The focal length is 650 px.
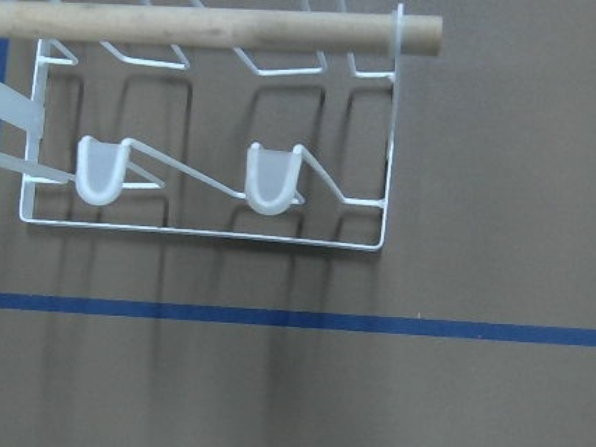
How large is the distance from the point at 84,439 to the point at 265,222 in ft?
0.578

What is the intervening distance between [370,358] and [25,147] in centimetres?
25.9

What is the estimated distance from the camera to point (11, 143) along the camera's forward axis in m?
0.423

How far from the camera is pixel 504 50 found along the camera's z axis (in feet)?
1.301

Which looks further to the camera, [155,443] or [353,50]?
[155,443]

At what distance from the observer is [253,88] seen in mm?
410

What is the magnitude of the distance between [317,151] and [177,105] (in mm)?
94

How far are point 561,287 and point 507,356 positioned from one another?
0.052 m

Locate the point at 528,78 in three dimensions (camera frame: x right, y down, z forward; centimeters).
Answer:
(13.8, -8.6, 39.3)

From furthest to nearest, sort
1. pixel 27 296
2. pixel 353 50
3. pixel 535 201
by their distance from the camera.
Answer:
1. pixel 27 296
2. pixel 535 201
3. pixel 353 50

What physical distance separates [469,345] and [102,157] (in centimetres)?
23.8

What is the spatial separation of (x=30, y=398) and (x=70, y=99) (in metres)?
0.193

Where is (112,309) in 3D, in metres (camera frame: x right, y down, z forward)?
(-0.117, 0.054, 0.403)

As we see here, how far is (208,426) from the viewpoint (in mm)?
388

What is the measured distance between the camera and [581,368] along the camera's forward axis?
37.0 centimetres

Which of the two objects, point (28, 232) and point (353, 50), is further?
point (28, 232)

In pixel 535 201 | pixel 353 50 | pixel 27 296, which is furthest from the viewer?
pixel 27 296

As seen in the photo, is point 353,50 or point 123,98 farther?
point 123,98

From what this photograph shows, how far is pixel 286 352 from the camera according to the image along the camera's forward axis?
1.274 feet

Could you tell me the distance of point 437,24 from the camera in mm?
222

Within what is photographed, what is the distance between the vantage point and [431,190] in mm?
391

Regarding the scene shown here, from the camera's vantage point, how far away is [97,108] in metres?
0.419

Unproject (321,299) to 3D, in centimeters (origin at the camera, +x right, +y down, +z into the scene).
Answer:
(1.4, 4.6, 39.0)
